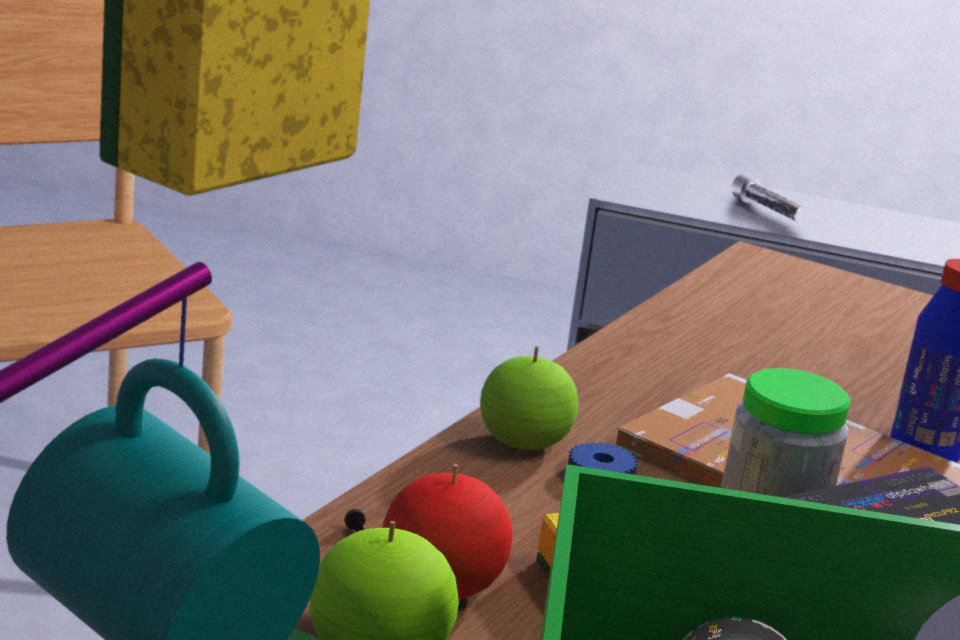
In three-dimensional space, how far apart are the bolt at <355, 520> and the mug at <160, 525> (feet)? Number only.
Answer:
1.2
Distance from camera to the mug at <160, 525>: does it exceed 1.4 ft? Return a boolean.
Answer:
true
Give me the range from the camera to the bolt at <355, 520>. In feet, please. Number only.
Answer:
3.0
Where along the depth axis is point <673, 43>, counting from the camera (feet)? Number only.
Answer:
11.7
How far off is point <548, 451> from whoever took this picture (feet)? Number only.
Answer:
3.5
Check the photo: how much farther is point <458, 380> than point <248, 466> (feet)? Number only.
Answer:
1.4
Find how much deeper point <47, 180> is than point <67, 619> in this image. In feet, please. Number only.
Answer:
5.6
